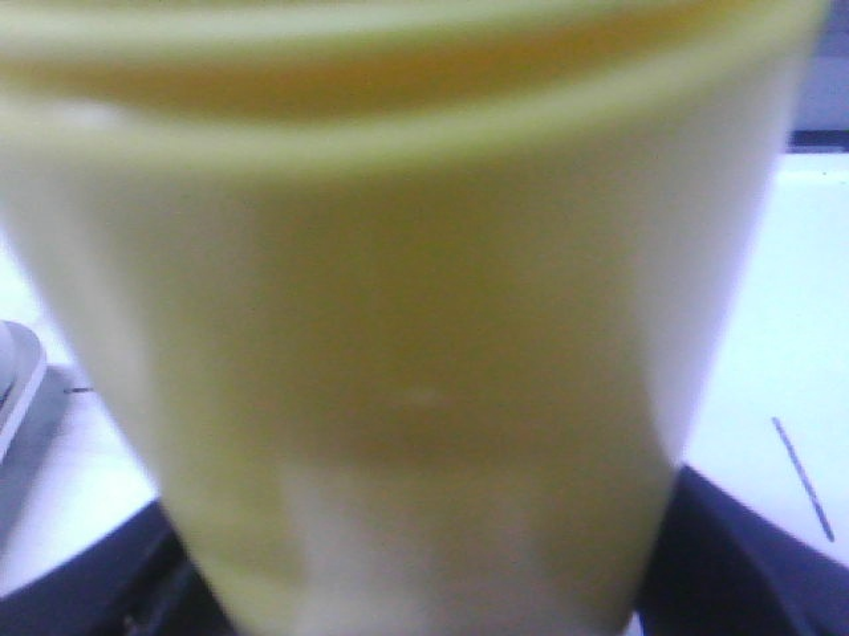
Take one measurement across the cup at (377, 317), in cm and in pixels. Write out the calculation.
Physical size ≈ 20.3 cm
Opposite edges: (59, 317), (722, 317)
Apparent size = 722 - 59 = 663 px
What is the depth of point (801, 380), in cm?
20.8
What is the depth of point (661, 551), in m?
0.092
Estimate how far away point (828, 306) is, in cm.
23.3
